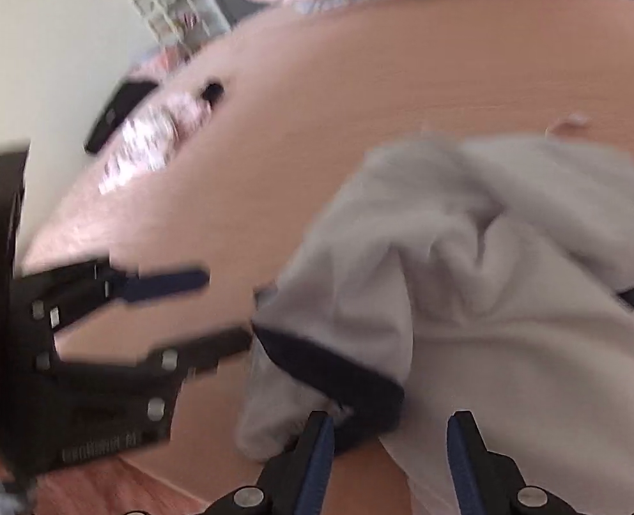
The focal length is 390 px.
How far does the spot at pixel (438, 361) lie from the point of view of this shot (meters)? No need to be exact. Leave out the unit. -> 0.13
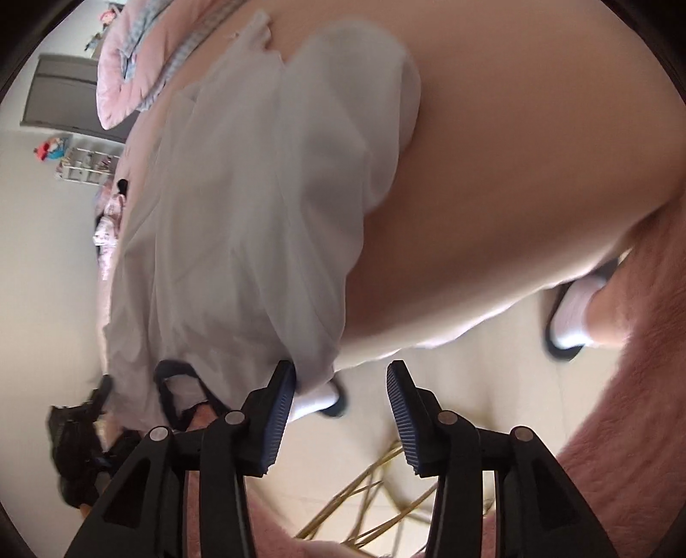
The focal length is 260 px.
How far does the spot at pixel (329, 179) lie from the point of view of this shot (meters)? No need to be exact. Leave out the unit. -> 0.10
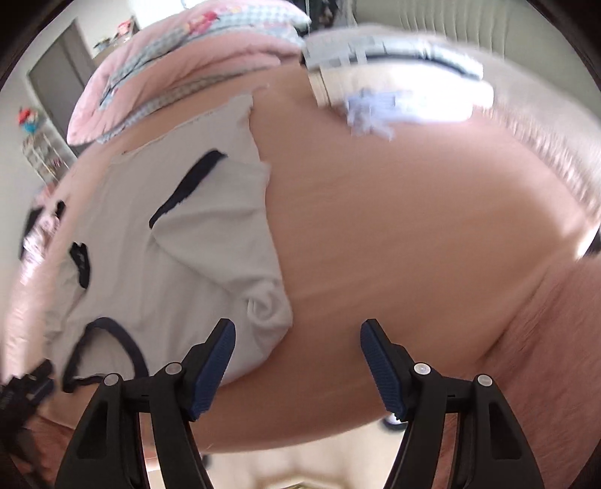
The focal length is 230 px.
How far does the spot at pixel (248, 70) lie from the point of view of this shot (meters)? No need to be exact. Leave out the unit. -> 0.50
